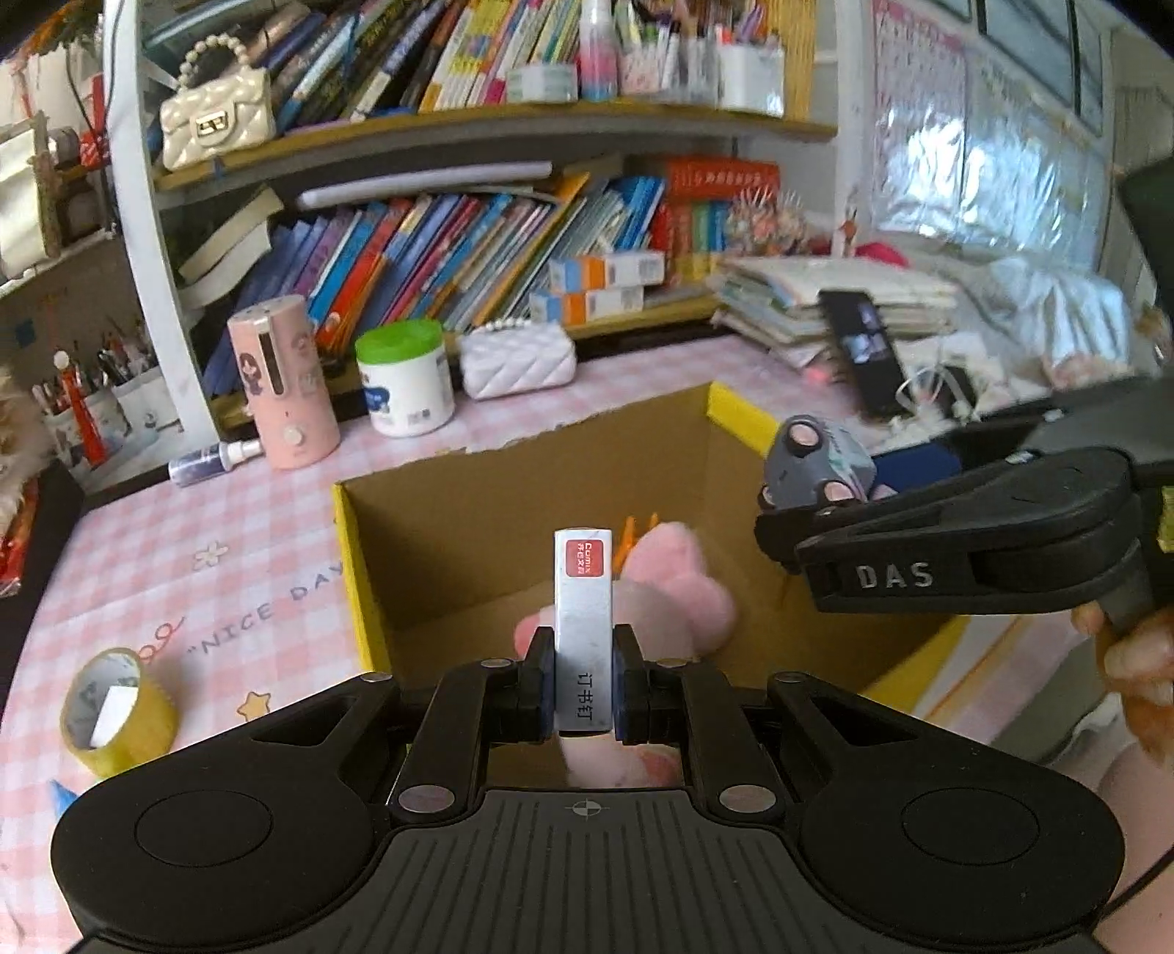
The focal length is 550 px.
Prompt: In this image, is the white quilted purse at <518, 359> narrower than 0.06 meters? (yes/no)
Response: No.

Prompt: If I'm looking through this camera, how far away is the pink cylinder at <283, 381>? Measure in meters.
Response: 0.451 meters.

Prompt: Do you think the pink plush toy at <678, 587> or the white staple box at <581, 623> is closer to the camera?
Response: The white staple box.

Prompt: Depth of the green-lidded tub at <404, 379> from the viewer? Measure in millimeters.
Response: 500 millimeters.

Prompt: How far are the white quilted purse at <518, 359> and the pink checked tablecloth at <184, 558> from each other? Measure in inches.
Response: 15.6 inches.

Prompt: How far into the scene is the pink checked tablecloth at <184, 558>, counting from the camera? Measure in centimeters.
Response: 39.9 centimeters.

